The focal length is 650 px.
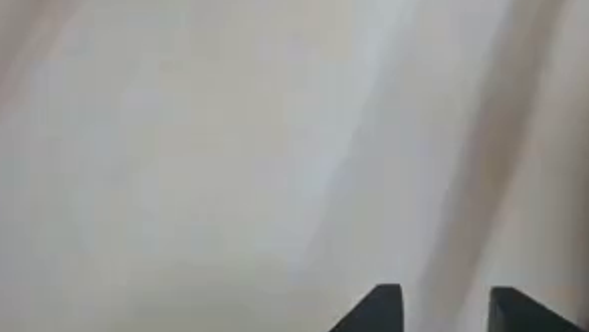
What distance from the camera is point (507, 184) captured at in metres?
0.175

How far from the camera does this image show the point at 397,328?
0.086 m

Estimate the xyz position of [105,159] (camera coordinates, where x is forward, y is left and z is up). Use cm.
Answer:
(16.2, 4.4, 0.1)

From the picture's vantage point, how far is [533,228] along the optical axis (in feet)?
0.567

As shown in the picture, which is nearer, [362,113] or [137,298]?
[137,298]

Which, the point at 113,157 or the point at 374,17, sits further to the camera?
the point at 374,17

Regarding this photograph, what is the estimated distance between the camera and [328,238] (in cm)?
16.4

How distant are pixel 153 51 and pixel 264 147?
36 millimetres

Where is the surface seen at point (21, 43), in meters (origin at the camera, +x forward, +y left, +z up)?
(0.167, 0.064, 0.029)

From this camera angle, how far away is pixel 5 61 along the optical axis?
0.165 meters

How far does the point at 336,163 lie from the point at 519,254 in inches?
2.16

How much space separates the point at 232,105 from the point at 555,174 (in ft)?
0.297

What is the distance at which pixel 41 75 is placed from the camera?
0.166 metres

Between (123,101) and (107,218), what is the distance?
29mm

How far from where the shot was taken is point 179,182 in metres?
0.163

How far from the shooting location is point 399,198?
0.557 ft

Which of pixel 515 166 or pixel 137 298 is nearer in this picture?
pixel 137 298

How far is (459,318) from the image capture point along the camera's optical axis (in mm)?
163

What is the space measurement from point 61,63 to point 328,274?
0.268 feet

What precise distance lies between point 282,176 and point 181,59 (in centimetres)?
3.9

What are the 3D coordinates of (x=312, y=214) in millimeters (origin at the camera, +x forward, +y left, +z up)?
(166, -5, -12)
